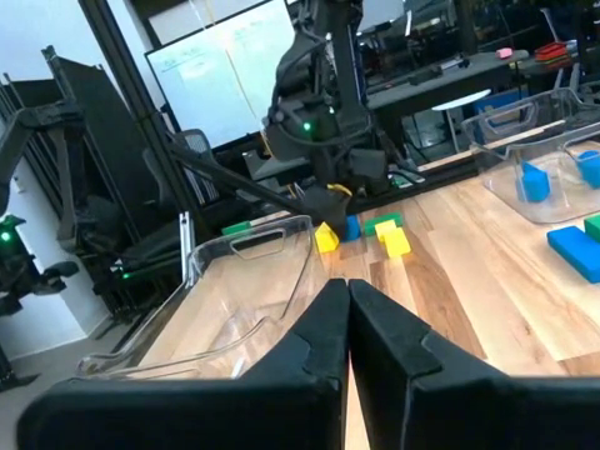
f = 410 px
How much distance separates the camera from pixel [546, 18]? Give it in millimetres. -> Around 3069 mm
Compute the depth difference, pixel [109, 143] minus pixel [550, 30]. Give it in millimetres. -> Around -1117 mm
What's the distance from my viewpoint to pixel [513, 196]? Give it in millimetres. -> Around 542 mm
